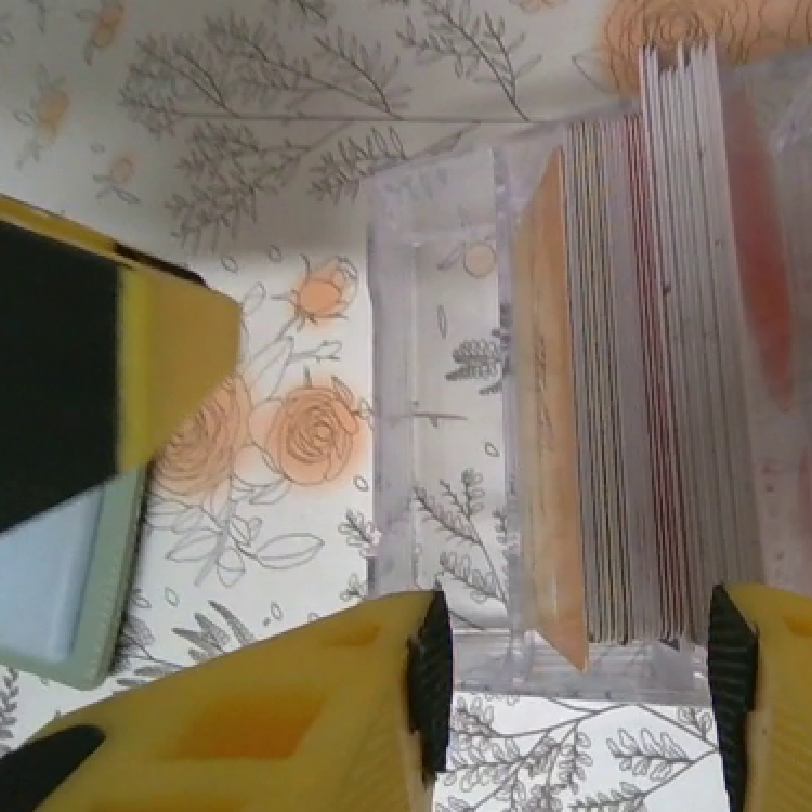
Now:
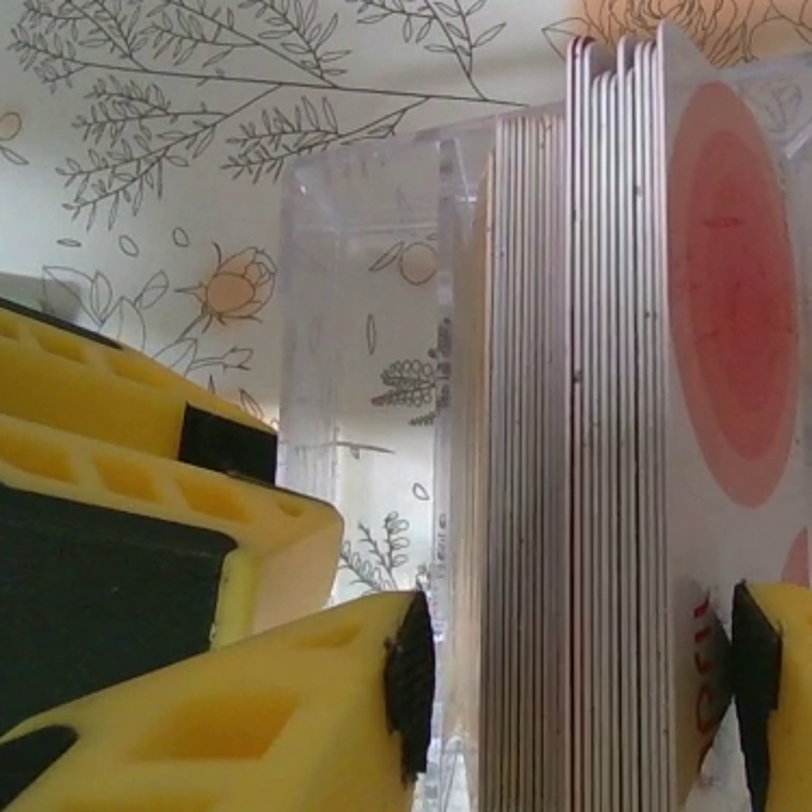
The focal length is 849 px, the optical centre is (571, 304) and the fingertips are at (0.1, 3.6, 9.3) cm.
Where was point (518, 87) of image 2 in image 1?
[555, 108]
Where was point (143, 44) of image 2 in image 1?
[234, 94]
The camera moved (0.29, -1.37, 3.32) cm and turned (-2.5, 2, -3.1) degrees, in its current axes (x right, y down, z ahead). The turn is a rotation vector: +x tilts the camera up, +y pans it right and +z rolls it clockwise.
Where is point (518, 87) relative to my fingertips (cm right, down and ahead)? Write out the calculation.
In image 1: (555, 108)
Lens distortion: small
With the camera's turn undone = (555, 108) rotated by (2.5, -2, 3.1) degrees = (537, 67)
Shift in y = 67 - 87 = -20 px
Pixels from centre = 67 - 304 = -237 px
Depth = (focal length × move down - pixels from centre × move ahead) / shift = (849 × (-1.37) - (-237) × 3.32) / (-20) = (-1163.13 - (-786.84)) / (-20) = -376.29 / (-20) = 18.8 cm
Right of the camera = (x - centre x) × depth / focal length = (518 - 571) × 18.8 / 849 = -1.2 cm
Down from the camera = (y - centre y) × depth / focal length = (87 - 304) × 18.8 / 849 = -4.8 cm
From the fingertips = (right, down, depth) - fingertips = (-1.2, -4.8, 18.8) - (0.1, 3.6, 9.3) = (-1.3, -8.4, 9.5) cm
Would the fingertips close on that exact spot? no
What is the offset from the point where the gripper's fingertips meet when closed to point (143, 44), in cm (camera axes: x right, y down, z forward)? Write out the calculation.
In image 1: (234, 94)
Lens distortion: small
With the camera's turn undone = (234, 94) rotated by (2.5, -2, 3.1) degrees = (208, 32)
Shift in x = 208 - 143 = 65 px
Pixels from centre = 208 - 571 = -363 px
Depth = (focal length × move right - pixels from centre × move ahead) / shift = (849 × 0.29 - (-363) × 3.32) / 65 = (246.21 - (-1205.16)) / 65 = 1451.37 / 65 = 22.3 cm
Right of the camera ≈ -11.4 cm
Down from the camera ≈ -6.9 cm
From the fingertips = (right, down, depth) - fingertips = (-11.4, -6.9, 22.3) - (0.1, 3.6, 9.3) = (-11.5, -10.5, 13.0) cm
Would the fingertips close on that exact spot? no
